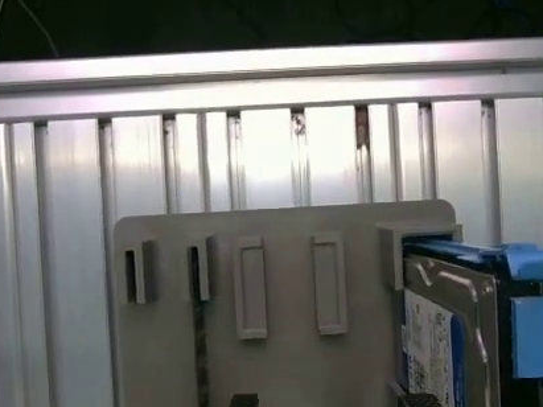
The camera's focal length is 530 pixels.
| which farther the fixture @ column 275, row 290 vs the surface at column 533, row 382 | fixture @ column 275, row 290 |
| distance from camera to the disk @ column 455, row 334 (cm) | 20.4 |
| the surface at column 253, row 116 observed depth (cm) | 32.8 |
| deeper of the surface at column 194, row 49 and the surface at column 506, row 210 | surface at column 194, row 49 |
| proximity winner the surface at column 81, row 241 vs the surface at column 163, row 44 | surface at column 81, row 241 |
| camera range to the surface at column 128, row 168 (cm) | 32.9 |
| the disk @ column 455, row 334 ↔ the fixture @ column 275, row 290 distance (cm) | 13.1 |
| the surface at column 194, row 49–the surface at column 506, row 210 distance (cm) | 97.0 |
